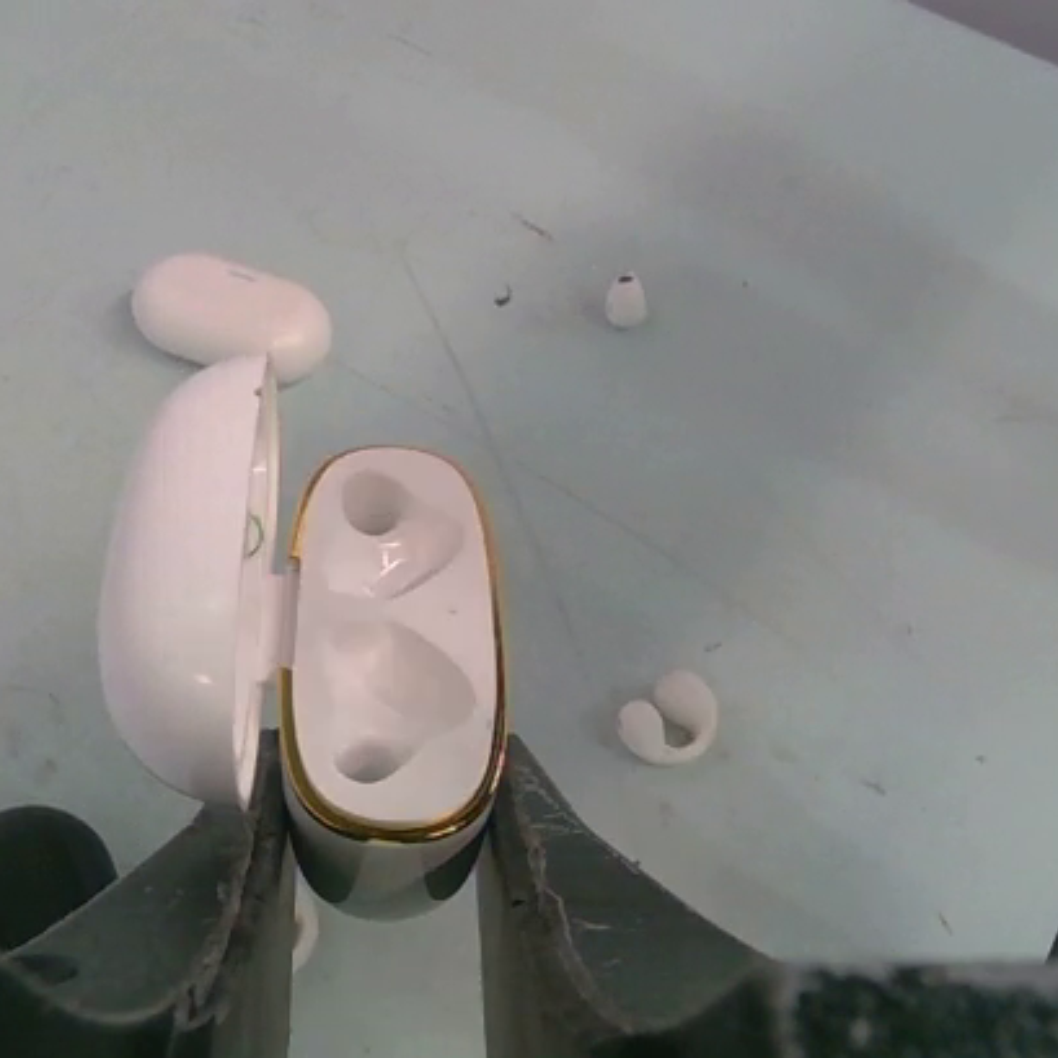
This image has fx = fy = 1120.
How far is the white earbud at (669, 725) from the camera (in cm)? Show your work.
Real span ≈ 2.7 cm
Endpoints: (634, 753), (712, 692)
Span in pixels = √((712 − 634)² + (753 − 692)²) = 99 px
Distance = focal length × real span ÷ span in pixels = 1120 × 2.7 ÷ 99 = 30.5 cm
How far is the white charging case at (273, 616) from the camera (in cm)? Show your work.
Real span ≈ 4.3 cm
Endpoints: (114, 528), (503, 744)
Span in pixels = √((503 − 114)² + (744 − 528)²) = 445 px
Distance = focal length × real span ÷ span in pixels = 1120 × 4.3 ÷ 445 = 10.8 cm
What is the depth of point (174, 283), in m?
0.362
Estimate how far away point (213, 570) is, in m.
0.101
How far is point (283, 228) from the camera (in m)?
0.420
